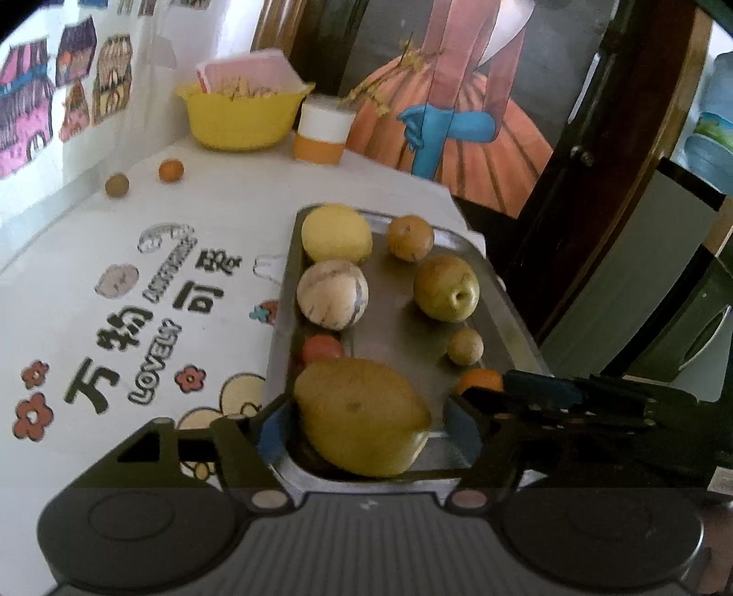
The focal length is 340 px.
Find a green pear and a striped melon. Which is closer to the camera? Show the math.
Green pear: pixel (447, 293), depth ≈ 24.0 cm
Striped melon: pixel (332, 293), depth ≈ 21.1 cm
Compare the depths: 21.1 < 24.0
Closer to the camera: striped melon
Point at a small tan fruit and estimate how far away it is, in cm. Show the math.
Pixel: (465, 346)
Edge pixels: (452, 362), (479, 334)
Size in pixels = √((479 − 452)² + (362 − 334)²) = 39 px
Actual size ≈ 2.8 cm
Distance from the camera = focal length × actual size / size in pixels = 340 × 2.8 / 39 = 24.4 cm
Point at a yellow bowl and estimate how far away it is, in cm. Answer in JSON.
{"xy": [238, 114], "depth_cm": 37.3}
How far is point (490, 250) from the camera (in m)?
0.99
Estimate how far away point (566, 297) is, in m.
0.84
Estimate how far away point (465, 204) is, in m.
0.90
